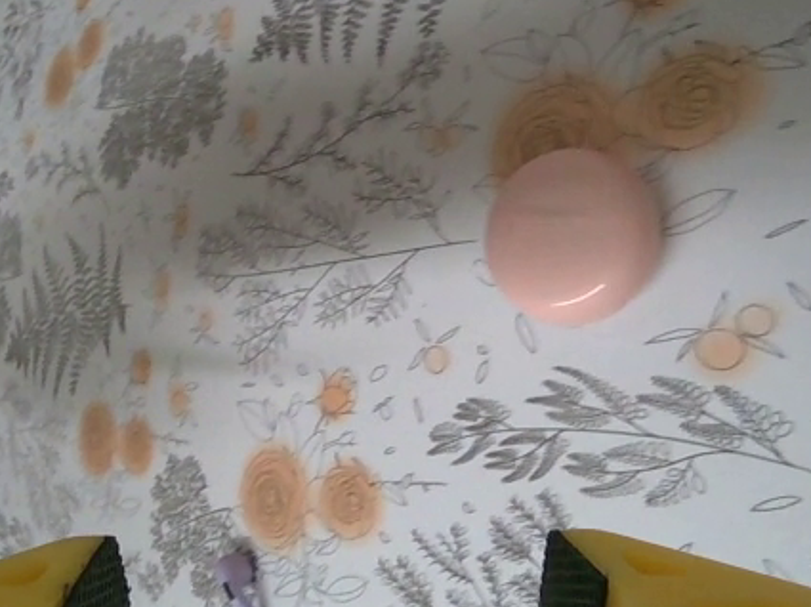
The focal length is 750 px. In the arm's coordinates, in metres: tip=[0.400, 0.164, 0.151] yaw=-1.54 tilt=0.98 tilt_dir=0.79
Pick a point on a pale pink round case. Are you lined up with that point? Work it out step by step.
Pale pink round case: pixel (573, 231)
Where the gripper would land if lowered vertically: (715, 499)
Error right in the picture ≈ -0.020 m
Error up in the picture ≈ 0.070 m
Picture right, in the arm's axes = (cos(yaw), sin(yaw)) = (cos(-1.54), sin(-1.54)) = (0.031, -1.000)
Picture up, in the arm's axes = (-sin(yaw), cos(yaw)) = (1.000, 0.031)
Move = error right × picture right + error up × picture up = -0.020 × (0.031, -1.000) + 0.070 × (1.000, 0.031) = (0.069, 0.022) m
Target = tip + move = (0.400, 0.164) + (0.069, 0.022) = (0.469, 0.186) m
Distance to move = √(0.069² + 0.022²) = 0.072 m
Lined up (within 0.02 m)? 0.072 ≥ 0.02, so no
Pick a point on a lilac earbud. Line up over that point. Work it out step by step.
Lilac earbud: pixel (233, 569)
Where the gripper would land if lowered vertically: (715, 499)
Error right in the picture ≈ -0.185 m
Error up in the picture ≈ -0.034 m
Picture right, in the arm's axes = (cos(yaw), sin(yaw)) = (cos(-1.54), sin(-1.54)) = (0.031, -1.000)
Picture up, in the arm's axes = (-sin(yaw), cos(yaw)) = (1.000, 0.031)
Move = error right × picture right + error up × picture up = -0.185 × (0.031, -1.000) + (-0.034) × (1.000, 0.031) = (-0.040, 0.184) m
Target = tip + move = (0.400, 0.164) + (-0.040, 0.184) = (0.360, 0.348) m
Distance to move = √((-0.040)² + 0.184²) = 0.188 m
Lined up before the move (within 0.02 m)? 0.188 ≥ 0.02, so no
